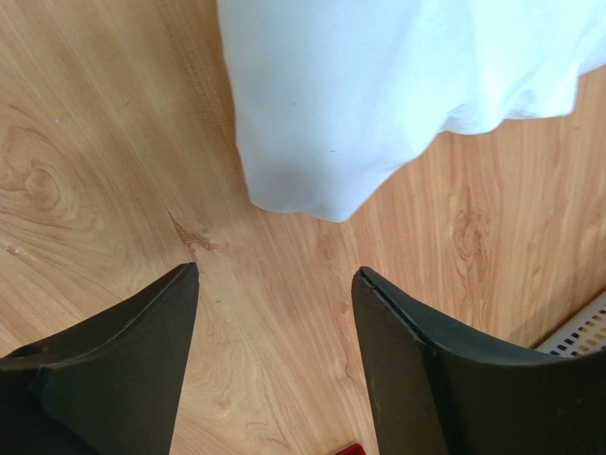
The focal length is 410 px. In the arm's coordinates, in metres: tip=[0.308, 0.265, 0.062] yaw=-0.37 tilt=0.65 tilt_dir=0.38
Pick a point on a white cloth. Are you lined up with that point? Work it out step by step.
White cloth: at (363, 74)
Spot straight below the gripper: (226, 226)
Offset right in the picture ≈ 0.036 m
Offset up in the picture ≈ 0.067 m
Picture right, in the arm's axes = (cos(yaw), sin(yaw)) = (cos(-0.37), sin(-0.37)) = (0.932, -0.362)
Picture up, in the arm's axes = (-sin(yaw), cos(yaw)) = (0.362, 0.932)
Move = offset right * picture right + offset up * picture up = 0.036 * (0.932, -0.362) + 0.067 * (0.362, 0.932) = (0.058, 0.049) m
Goal = tip + move = (0.308, 0.265) + (0.058, 0.049) = (0.366, 0.314) m
Length of the move = sqrt(0.058^2 + 0.049^2) = 0.076 m
Lined up (within 0.02 m)? 0.076 >= 0.02, so no
